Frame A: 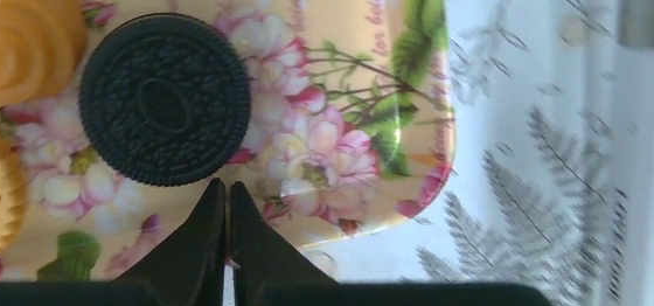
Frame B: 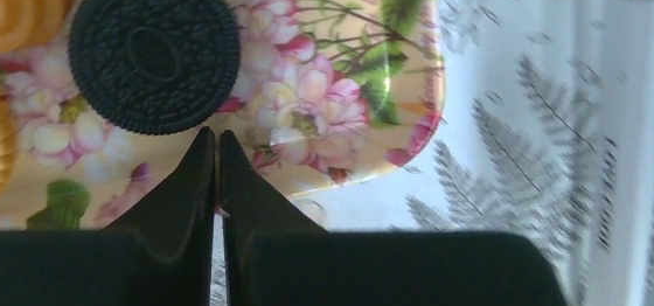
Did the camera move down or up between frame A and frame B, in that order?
down
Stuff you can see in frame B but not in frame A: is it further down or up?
down
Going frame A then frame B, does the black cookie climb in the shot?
yes
